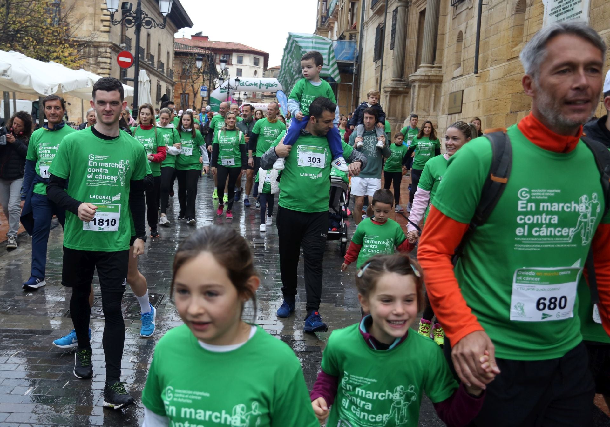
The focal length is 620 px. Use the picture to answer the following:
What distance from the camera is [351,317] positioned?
6.48m

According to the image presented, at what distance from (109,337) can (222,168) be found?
861cm

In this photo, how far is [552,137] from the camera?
2246 mm

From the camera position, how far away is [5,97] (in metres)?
15.6

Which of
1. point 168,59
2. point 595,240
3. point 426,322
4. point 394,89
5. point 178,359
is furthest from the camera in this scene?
point 168,59

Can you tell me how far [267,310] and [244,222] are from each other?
19.3ft

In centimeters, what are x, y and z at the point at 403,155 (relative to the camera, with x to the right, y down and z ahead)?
(216, -127, 1357)

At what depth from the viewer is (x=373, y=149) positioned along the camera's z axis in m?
10.4

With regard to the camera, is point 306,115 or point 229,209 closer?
point 306,115

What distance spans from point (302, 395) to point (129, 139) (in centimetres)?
299

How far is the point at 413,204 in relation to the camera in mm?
6090

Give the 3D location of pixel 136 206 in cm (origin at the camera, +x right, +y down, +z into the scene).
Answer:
(-125, -5, 459)

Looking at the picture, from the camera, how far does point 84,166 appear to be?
4.27 metres

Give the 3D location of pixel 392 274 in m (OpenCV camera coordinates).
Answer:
(0.36, 0.25, 2.55)

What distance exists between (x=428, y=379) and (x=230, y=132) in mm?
10605

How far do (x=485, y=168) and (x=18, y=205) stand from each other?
8311 millimetres

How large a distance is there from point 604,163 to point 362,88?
3349 cm

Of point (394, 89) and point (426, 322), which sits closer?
point (426, 322)

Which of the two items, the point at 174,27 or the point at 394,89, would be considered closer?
the point at 394,89

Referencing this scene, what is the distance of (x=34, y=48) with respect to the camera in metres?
23.1

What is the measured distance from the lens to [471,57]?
639 inches

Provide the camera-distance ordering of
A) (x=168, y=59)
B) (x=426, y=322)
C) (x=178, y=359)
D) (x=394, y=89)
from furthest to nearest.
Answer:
(x=168, y=59), (x=394, y=89), (x=426, y=322), (x=178, y=359)

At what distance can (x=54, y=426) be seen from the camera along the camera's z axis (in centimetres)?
384
